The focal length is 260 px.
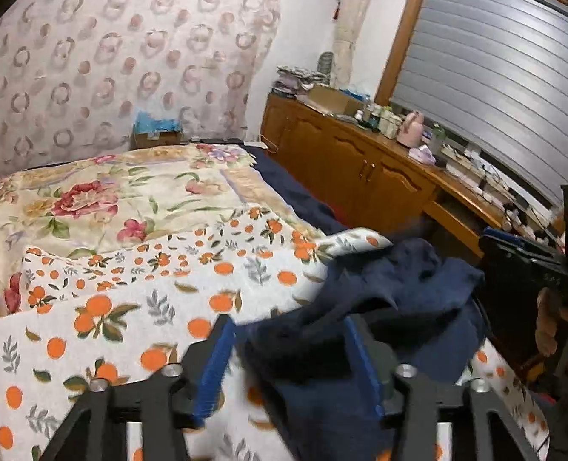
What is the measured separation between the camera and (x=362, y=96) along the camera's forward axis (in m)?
1.714

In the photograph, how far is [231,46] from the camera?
1541 mm

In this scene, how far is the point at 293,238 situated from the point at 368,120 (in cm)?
145.2

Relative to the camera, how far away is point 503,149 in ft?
3.704

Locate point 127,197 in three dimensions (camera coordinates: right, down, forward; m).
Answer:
(-0.520, -0.121, 0.770)

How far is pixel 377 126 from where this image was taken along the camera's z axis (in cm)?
164.2

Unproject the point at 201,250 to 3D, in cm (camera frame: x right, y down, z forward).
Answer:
(-17.6, 4.1, 54.1)

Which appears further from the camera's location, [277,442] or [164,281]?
[164,281]

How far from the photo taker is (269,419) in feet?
0.501

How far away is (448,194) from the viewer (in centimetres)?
116.3

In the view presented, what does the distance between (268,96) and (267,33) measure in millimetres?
564

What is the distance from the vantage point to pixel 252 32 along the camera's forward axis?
153.7 centimetres

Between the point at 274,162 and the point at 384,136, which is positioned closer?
the point at 274,162

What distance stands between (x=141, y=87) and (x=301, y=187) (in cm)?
130.9

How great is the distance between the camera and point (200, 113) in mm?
1742

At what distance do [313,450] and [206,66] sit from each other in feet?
6.624

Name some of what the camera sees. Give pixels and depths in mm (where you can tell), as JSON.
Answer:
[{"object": "dark navy garment", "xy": [331, 408]}, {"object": "orange-print sheet", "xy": [126, 311], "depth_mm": 189}]

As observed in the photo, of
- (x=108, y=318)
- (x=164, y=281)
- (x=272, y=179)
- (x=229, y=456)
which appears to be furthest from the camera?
(x=272, y=179)
